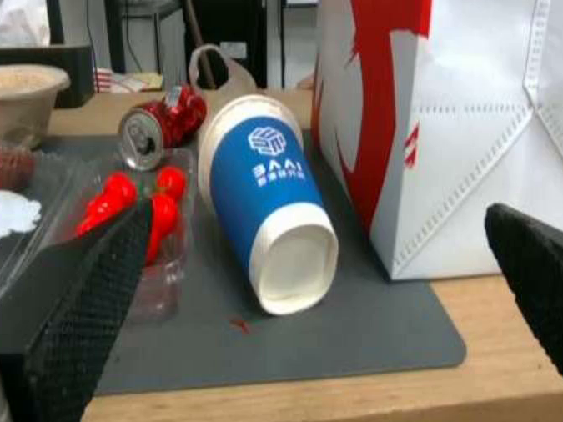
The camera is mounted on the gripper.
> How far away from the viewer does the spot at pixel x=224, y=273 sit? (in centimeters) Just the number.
30.4
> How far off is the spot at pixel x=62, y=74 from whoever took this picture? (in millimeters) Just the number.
509
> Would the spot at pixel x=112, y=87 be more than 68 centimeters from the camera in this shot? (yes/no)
yes
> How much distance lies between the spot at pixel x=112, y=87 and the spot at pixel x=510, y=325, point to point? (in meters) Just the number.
1.176
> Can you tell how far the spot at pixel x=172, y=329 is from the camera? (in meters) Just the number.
0.258
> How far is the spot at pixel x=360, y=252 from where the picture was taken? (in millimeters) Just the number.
324
